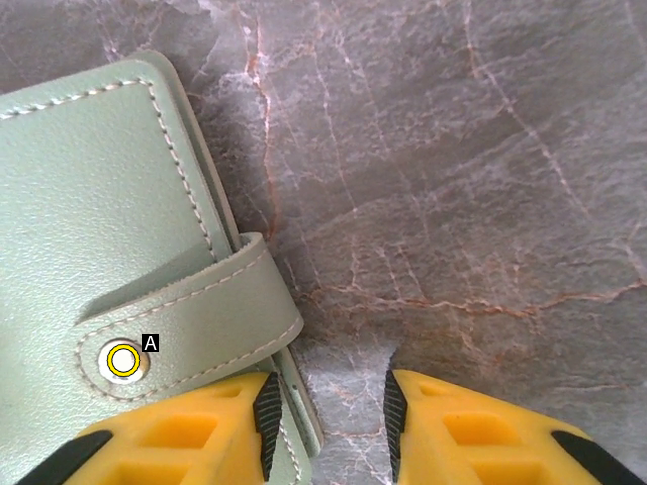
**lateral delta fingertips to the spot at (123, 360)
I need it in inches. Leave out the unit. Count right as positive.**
-1.8

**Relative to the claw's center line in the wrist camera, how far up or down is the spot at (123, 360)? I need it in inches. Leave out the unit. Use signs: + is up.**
0.4

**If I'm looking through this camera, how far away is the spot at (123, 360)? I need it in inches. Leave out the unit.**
3.4

